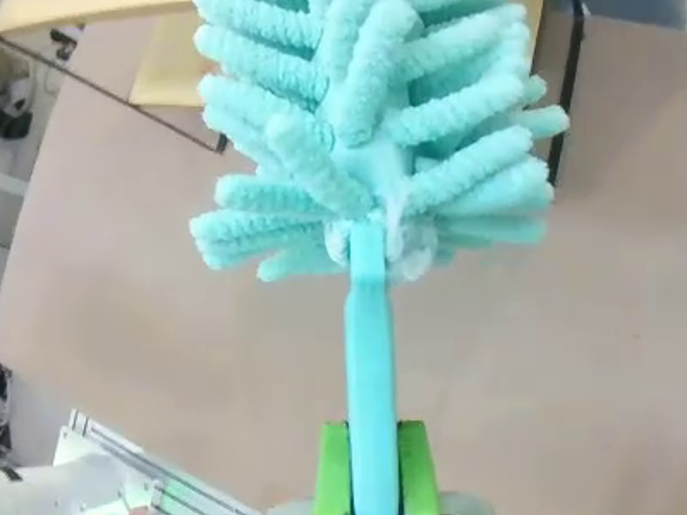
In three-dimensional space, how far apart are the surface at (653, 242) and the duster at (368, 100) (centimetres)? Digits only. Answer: 46.8
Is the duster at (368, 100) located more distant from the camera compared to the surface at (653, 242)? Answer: No.
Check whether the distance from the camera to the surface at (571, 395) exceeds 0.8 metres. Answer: No.
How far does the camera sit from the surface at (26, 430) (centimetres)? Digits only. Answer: 210.0
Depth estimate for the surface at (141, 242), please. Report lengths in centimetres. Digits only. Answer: 76.5
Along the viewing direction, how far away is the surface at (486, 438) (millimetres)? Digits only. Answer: 539
